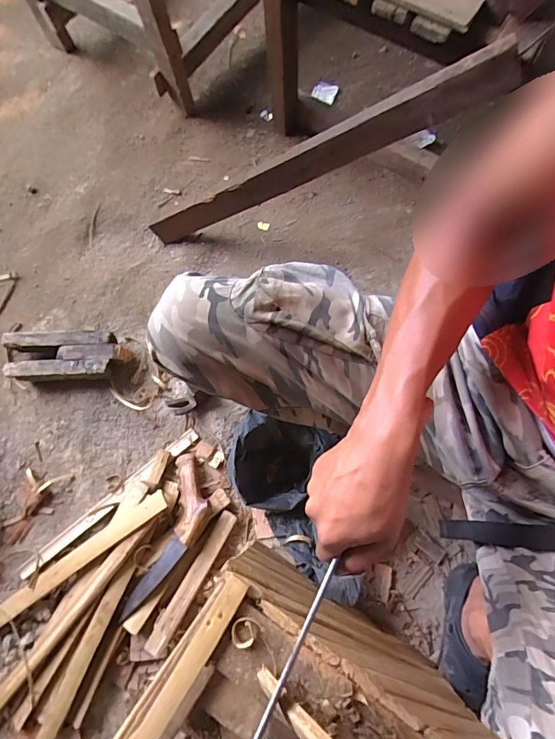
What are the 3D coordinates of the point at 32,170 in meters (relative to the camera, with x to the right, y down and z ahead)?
(-0.591, -0.481, 1.005)

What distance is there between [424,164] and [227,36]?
62.9cm

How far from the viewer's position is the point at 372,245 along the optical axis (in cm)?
92.4

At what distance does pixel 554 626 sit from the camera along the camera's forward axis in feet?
1.270

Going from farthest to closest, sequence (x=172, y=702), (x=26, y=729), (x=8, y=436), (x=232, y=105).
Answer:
(x=232, y=105), (x=8, y=436), (x=26, y=729), (x=172, y=702)

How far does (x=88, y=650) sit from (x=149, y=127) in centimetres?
112.4

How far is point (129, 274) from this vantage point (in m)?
0.929

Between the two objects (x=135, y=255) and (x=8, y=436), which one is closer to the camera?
(x=8, y=436)

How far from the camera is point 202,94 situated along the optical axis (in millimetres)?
1038

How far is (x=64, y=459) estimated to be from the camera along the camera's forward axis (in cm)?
80.5

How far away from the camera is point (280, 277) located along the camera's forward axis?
0.464m

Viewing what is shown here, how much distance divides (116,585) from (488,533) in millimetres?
586

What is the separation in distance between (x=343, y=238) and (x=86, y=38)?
0.950m

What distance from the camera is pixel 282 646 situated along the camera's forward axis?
0.384 meters

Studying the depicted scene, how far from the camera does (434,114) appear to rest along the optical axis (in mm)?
626

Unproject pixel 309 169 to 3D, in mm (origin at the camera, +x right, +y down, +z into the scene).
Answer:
(56, -355, 737)

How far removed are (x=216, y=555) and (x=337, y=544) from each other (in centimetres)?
47.4

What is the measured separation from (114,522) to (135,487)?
0.067 meters

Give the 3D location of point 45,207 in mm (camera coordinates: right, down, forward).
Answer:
(-541, -378, 972)

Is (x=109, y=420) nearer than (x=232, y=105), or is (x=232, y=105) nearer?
(x=109, y=420)

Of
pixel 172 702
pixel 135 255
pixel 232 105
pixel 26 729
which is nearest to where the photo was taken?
pixel 172 702

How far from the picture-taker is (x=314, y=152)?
0.715 meters

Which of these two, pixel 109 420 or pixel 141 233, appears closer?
pixel 109 420
